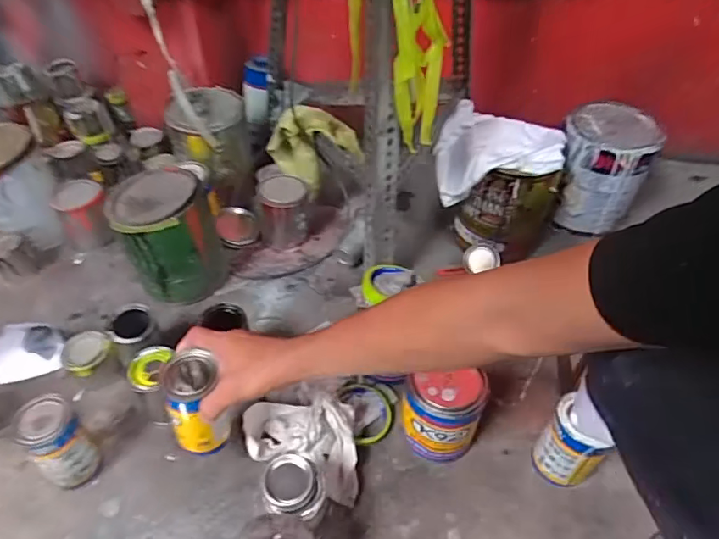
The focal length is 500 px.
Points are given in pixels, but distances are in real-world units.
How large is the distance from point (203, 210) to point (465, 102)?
1.840ft

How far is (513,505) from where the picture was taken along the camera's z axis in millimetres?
689

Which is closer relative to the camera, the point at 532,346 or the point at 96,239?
the point at 532,346

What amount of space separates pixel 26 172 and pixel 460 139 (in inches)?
33.01

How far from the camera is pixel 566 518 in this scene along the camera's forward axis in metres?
0.68

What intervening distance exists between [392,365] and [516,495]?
0.36m

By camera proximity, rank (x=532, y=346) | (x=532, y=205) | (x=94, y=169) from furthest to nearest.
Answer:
(x=94, y=169)
(x=532, y=205)
(x=532, y=346)

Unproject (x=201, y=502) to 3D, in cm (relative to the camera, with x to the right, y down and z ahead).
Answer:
(-21.8, 32.1, 67.8)

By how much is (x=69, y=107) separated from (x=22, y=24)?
0.955 feet

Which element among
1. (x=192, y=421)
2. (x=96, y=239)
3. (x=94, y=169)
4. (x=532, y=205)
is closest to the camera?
(x=192, y=421)

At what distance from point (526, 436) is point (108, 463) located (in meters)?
0.62

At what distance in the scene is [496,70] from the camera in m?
1.21

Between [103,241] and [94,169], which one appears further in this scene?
[94,169]

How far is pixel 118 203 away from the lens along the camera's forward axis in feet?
2.77

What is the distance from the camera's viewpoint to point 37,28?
1.30 meters

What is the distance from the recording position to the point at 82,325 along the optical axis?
91.0 centimetres

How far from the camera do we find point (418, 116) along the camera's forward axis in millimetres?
738

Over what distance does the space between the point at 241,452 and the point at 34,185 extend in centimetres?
66.5

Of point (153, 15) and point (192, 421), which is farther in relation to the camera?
point (153, 15)

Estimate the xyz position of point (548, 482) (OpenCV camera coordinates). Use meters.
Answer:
(0.254, 0.289, 0.703)

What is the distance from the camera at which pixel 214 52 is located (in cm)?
113.2

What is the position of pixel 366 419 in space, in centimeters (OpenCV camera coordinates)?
(1.0, 22.4, 75.4)

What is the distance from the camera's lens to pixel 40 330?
2.792 ft
